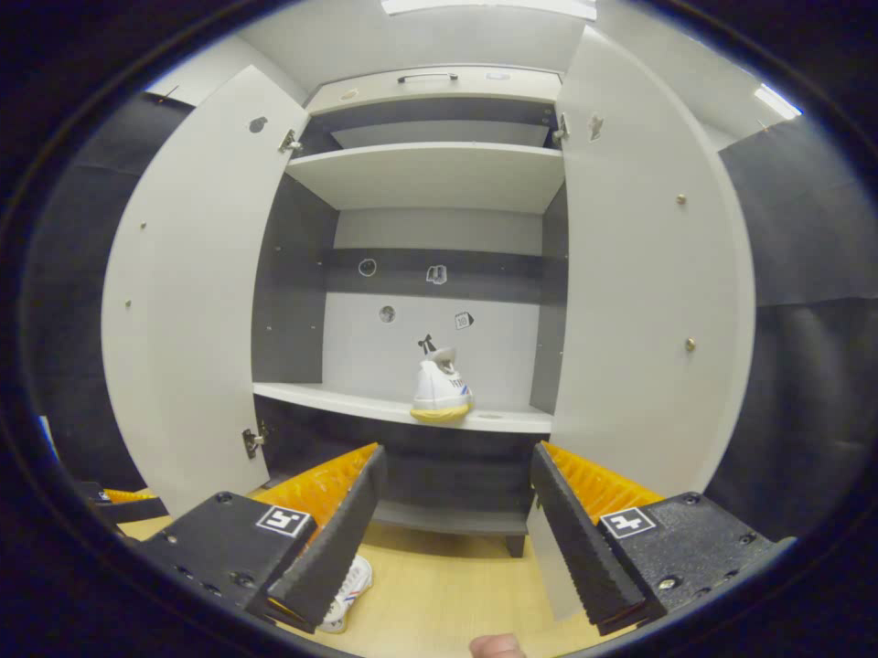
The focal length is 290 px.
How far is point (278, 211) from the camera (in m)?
0.42
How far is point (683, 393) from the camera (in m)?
0.13
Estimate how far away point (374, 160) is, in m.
0.41
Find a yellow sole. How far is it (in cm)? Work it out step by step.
Location: (448, 414)
Edges: (414, 417), (468, 411)
Apparent size = √((468 − 414)² + (417 − 411)²) = 54 px
True size ≈ 6.1 cm
Distance from the camera = focal length × true size ÷ apparent size = 290 × 6.1 ÷ 54 = 32.8 cm
